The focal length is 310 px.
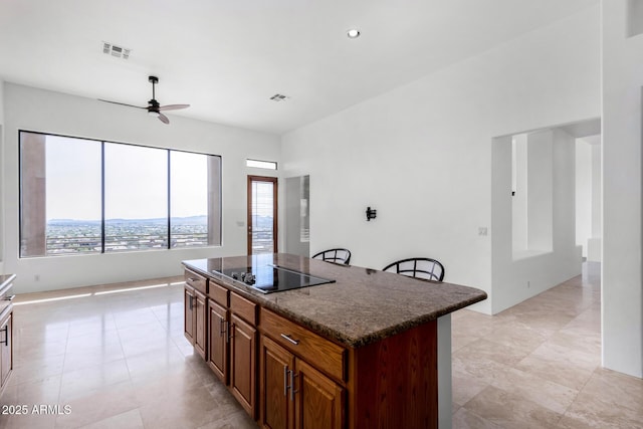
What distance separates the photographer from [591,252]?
7965mm

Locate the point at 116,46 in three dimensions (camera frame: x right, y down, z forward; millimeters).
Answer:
(-2514, -2053, 3738)

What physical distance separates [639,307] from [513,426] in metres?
1.60

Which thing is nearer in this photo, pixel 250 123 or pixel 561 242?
pixel 561 242

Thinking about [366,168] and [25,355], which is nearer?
[25,355]

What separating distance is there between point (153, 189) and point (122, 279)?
187 cm

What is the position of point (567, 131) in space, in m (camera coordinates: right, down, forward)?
(4.71, -1.60, 5.86)

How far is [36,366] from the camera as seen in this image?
2721 mm

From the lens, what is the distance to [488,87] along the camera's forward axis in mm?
3910

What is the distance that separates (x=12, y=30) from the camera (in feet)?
11.3

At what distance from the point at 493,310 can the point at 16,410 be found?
472 cm

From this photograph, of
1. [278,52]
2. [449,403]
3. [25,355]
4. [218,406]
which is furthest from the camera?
[278,52]

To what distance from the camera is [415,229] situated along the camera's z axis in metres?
4.79

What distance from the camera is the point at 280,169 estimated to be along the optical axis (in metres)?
8.08

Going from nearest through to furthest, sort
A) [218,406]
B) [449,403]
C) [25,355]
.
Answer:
[449,403], [218,406], [25,355]

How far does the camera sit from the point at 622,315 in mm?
2574

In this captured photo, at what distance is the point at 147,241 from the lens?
246 inches

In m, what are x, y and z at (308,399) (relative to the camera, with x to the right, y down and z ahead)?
(-0.06, 0.83, 1.38)

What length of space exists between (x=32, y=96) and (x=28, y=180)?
1384 mm

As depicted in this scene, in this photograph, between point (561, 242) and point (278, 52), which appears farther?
point (561, 242)

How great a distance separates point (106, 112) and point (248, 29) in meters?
3.89

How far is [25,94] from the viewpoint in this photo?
5.01 meters

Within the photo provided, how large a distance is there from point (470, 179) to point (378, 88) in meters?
2.16
